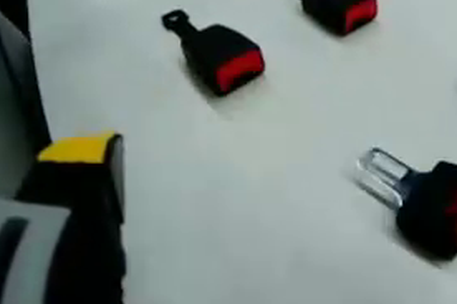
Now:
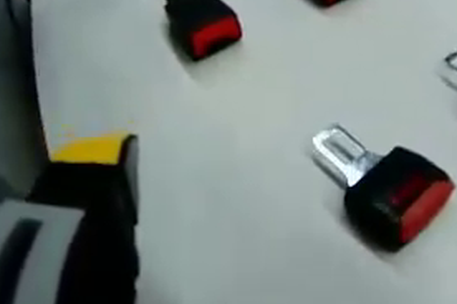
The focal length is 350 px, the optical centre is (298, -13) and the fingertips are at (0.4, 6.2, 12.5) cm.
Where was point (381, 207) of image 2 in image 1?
[433, 221]
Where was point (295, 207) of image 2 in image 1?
[340, 229]
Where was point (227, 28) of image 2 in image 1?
[251, 62]
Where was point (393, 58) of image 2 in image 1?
[415, 80]
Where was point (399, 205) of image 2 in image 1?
[452, 217]
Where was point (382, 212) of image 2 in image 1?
[435, 225]
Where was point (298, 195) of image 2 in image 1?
[343, 218]
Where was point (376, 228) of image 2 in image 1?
[429, 241]
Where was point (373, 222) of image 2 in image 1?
[426, 235]
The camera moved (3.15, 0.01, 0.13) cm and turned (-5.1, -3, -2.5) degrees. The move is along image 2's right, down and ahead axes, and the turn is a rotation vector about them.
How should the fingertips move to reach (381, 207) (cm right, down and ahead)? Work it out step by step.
Match in image 1: (433, 221)
Lens distortion: too large to triangulate
Depth ~ 14.6 cm
Right of the camera ~ 4.1 cm
Down from the camera ~ 11.0 cm
From the fingertips = (right, down, depth) - fingertips = (4.1, 11.0, 14.6) - (0.4, 6.2, 12.5) = (3.7, 4.8, 2.1) cm
Would closing now pinch that exact spot? no
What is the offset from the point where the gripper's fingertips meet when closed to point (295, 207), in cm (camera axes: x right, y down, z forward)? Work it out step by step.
Match in image 1: (340, 229)
Lens distortion: too large to triangulate
Depth ~ 17.3 cm
Right of the camera ~ -0.2 cm
Down from the camera ~ 12.7 cm
From the fingertips = (right, down, depth) - fingertips = (-0.2, 12.7, 17.3) - (0.4, 6.2, 12.5) = (-0.6, 6.5, 4.8) cm
Would closing now pinch that exact spot? no
